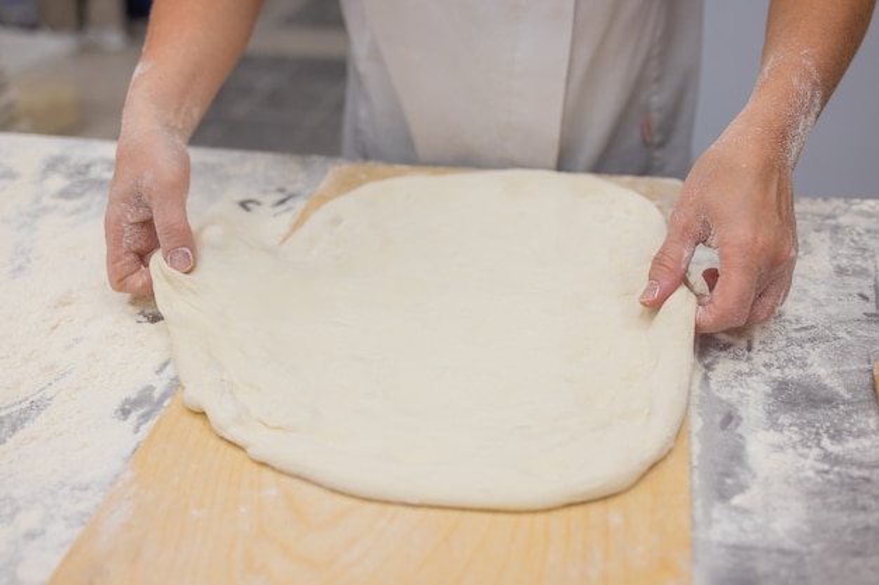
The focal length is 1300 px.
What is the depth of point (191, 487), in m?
0.90
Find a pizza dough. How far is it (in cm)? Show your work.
Pixel: (441, 343)
Edges: (172, 334), (690, 347)
Span in pixels = sqrt((690 - 172)^2 + (347 - 334)^2) = 518 px
Real span ≈ 40.0 cm
Depth = focal length * real span / span in pixels = 1300 * 40.0 / 518 = 100.4 cm
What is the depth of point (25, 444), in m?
0.95
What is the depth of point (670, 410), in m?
0.93
